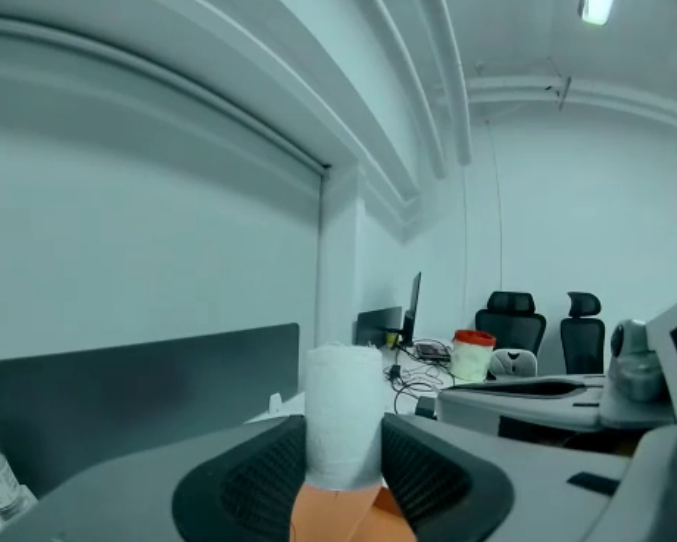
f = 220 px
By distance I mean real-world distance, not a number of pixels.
Q: Measure the straight-line distance from the spot at (333, 184) to the spot at (205, 267). Round it. Write numbers in words.
A: Eighty-three centimetres
Q: Kindly provide the distance between the spot at (348, 477) and the spot at (423, 227). Round it. Write numbers in words.
A: Two hundred nine centimetres
Q: How far off is the spot at (180, 227) from the spot at (455, 257)? Round it. Write numbers in words.
A: One hundred ninety-one centimetres
